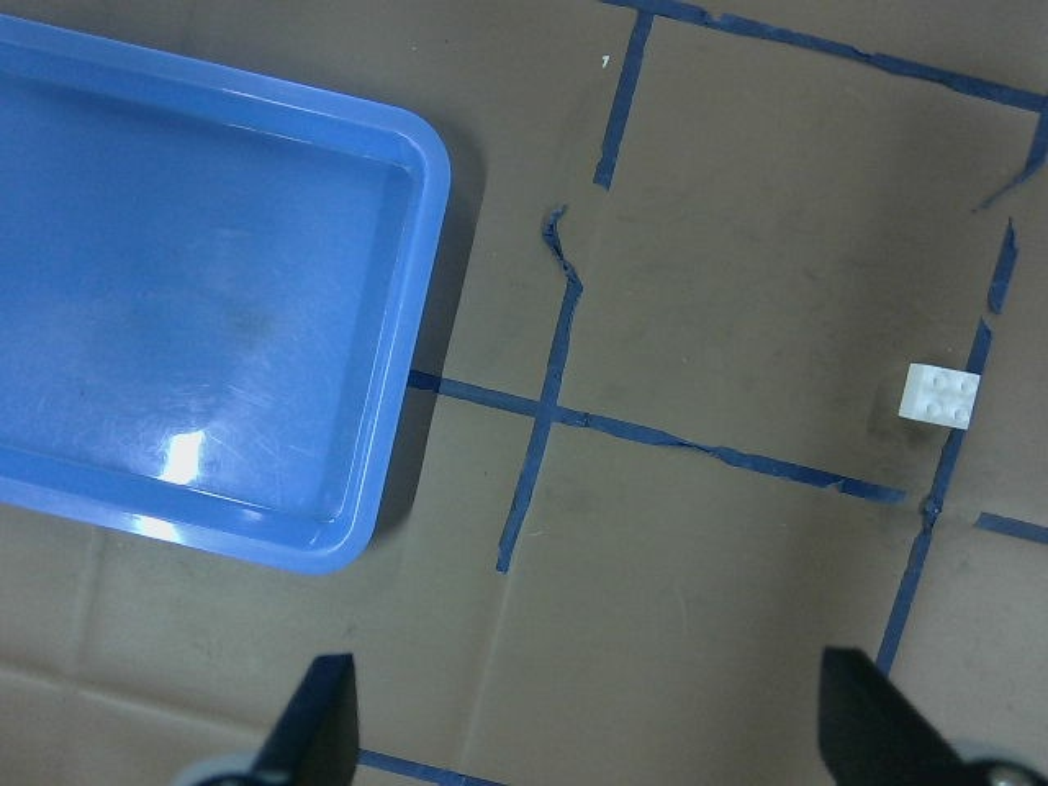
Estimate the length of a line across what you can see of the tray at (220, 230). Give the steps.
True span ≈ 26.3 cm
Edges: (128, 531), (232, 69)
Span in pixels = sqrt((232 - 128)^2 + (531 - 69)^2) = 474 px
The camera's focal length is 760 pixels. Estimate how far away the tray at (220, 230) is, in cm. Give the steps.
Depth = focal length * true span / span in pixels = 760 * 26.3 / 474 = 42.2 cm
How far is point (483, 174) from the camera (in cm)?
43.7
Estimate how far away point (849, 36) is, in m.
0.425
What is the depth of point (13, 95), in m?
0.441
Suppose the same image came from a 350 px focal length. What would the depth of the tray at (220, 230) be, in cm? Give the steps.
Depth = focal length * true span / span in pixels = 350 * 26.3 / 474 = 19.4 cm
